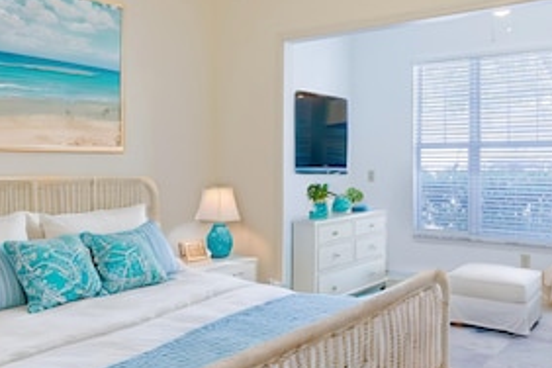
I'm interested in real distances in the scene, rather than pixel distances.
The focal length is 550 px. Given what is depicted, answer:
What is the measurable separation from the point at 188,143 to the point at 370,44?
279 centimetres

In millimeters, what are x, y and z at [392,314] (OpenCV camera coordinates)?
(487, 533, 2308)

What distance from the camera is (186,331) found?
241cm

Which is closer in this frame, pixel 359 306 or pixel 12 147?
pixel 359 306

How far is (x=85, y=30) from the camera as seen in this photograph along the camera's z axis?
11.9ft

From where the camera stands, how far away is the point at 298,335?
1731 millimetres

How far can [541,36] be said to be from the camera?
523 cm

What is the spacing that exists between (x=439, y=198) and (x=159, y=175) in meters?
3.18

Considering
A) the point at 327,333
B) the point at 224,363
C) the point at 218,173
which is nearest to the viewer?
the point at 224,363

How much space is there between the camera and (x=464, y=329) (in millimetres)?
4307

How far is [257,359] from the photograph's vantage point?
61.1 inches

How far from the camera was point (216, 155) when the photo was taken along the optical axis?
15.5 feet

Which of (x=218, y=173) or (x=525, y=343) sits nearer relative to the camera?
(x=525, y=343)

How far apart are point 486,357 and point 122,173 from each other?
278 centimetres

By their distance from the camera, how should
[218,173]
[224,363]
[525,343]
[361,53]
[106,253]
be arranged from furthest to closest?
[361,53] → [218,173] → [525,343] → [106,253] → [224,363]

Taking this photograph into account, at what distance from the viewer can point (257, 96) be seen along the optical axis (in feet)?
14.6

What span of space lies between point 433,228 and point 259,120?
8.51ft

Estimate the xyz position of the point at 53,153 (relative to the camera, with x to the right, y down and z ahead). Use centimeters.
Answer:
(-139, -20, 353)

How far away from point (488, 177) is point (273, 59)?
8.98 ft

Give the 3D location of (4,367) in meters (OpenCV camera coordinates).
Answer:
(-0.94, 0.63, 2.01)

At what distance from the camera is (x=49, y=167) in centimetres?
354

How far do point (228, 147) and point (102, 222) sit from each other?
1539 millimetres

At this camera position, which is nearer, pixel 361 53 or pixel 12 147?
pixel 12 147
